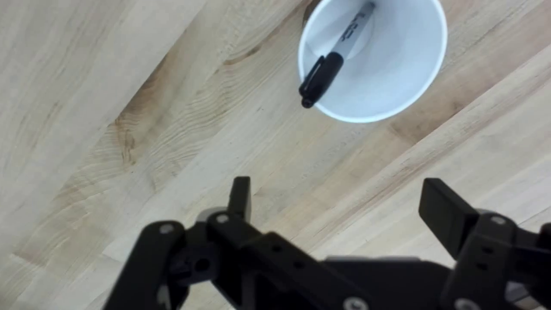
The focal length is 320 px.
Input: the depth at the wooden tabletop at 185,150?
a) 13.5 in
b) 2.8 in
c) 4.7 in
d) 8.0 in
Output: a)
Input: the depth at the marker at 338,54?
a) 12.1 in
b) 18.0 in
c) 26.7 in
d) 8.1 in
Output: d)
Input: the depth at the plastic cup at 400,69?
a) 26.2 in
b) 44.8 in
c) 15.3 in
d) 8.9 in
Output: d)
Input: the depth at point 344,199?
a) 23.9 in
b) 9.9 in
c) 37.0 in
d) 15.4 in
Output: d)
